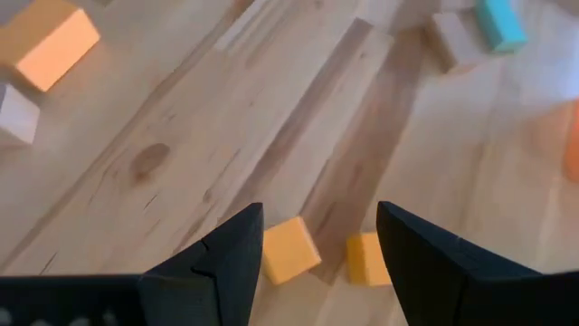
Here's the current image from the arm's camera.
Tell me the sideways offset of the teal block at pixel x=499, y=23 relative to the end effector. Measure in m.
right by 0.193 m

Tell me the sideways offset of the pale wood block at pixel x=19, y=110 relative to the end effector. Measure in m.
left by 0.187 m

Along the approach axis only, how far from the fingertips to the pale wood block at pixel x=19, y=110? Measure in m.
0.090 m

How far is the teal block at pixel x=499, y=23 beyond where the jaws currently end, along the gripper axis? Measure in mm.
225 mm

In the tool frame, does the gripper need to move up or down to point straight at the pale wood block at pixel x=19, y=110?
up

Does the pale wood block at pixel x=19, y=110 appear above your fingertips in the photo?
yes

